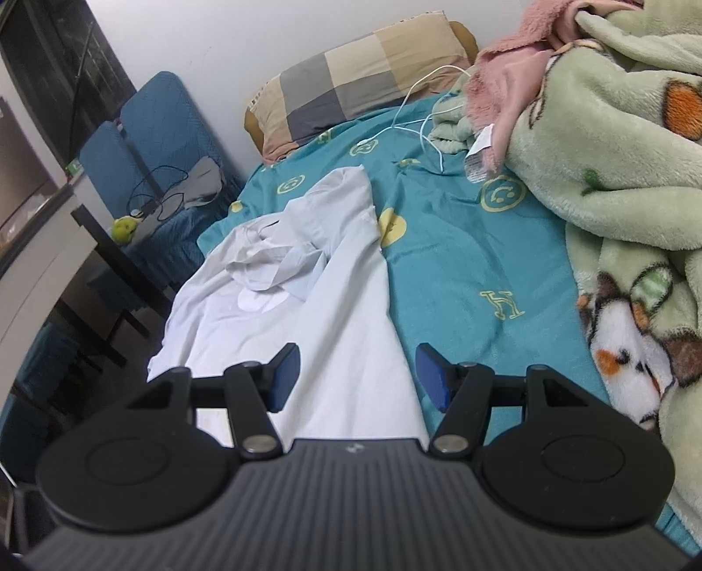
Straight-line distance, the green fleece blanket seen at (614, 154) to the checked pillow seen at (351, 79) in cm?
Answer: 83.2
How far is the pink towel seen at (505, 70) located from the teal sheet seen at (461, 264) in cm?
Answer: 26.9
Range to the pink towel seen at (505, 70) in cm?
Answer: 33.9
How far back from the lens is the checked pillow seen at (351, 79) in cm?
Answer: 83.0
